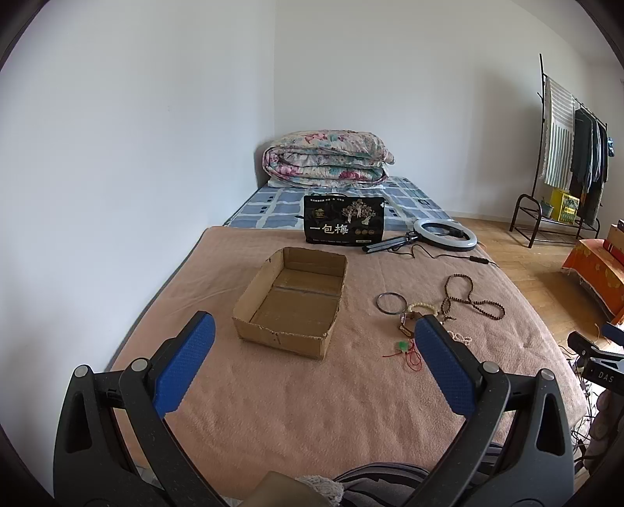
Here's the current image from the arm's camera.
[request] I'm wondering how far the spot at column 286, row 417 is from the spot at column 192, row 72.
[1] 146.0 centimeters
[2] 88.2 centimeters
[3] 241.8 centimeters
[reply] 2
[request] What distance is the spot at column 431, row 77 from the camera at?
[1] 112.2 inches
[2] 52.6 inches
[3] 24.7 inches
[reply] 2
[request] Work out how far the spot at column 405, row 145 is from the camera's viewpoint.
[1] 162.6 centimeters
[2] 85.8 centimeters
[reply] 1
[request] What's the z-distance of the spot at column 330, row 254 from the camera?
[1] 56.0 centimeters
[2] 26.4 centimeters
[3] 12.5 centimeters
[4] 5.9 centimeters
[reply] 1
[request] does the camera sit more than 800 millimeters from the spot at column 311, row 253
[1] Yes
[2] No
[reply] 2
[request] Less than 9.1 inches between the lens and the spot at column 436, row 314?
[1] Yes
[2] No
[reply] 2
